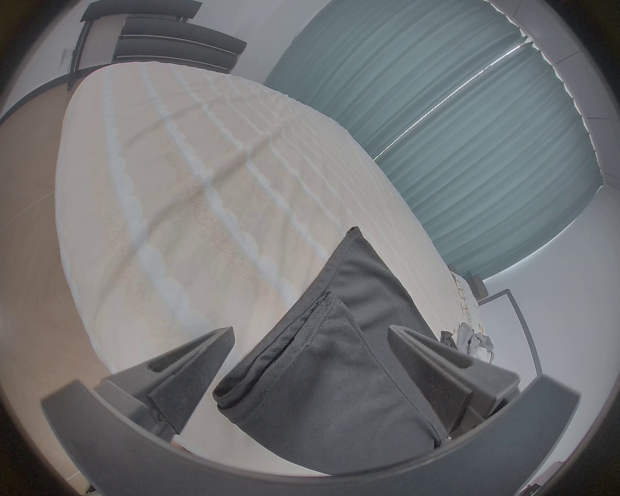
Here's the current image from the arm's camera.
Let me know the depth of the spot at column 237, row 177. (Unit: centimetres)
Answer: 17.8 centimetres.
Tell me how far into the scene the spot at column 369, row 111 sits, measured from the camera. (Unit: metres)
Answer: 1.178 metres.
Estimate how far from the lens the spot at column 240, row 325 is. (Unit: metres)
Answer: 0.112 metres.
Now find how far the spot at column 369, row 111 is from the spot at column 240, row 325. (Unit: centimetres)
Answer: 174.9 centimetres.
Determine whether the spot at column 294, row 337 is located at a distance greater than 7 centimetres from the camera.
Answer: Yes.
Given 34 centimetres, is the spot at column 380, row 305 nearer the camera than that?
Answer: Yes.
